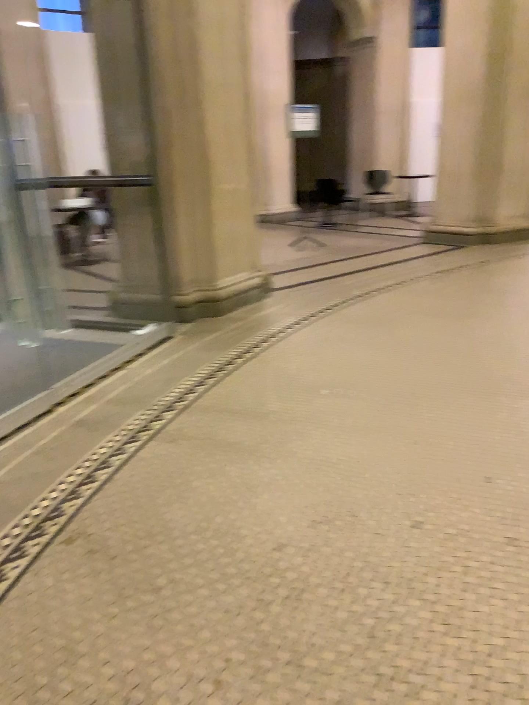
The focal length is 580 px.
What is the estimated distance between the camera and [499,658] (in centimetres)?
158

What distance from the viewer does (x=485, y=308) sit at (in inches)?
186

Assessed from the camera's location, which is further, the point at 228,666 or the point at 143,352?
the point at 143,352

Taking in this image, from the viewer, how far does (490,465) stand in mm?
2494

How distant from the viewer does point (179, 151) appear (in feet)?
15.1

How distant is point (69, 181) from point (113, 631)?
3.55 meters

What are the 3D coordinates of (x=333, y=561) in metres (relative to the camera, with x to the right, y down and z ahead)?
(0.23, 0.73, 1.96)

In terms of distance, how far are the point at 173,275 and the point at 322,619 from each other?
349 centimetres

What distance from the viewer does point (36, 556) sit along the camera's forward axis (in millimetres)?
2035

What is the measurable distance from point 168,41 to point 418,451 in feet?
11.5

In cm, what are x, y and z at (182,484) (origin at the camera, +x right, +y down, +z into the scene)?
(-34, 58, 244)

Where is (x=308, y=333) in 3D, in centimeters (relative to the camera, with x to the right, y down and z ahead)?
(33, -8, 428)

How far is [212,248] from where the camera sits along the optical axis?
499 centimetres

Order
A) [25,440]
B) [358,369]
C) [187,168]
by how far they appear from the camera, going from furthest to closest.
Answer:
[187,168], [358,369], [25,440]

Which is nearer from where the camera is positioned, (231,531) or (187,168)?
(231,531)

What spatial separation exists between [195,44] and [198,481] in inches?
139

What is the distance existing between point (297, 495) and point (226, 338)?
6.79 ft

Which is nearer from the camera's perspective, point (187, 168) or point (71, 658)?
point (71, 658)

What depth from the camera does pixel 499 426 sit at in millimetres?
2824

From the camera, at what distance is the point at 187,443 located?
2.78m

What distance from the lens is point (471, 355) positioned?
376 cm

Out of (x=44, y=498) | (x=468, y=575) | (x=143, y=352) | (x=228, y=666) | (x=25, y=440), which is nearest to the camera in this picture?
(x=228, y=666)

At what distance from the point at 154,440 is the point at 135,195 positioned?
8.28 ft
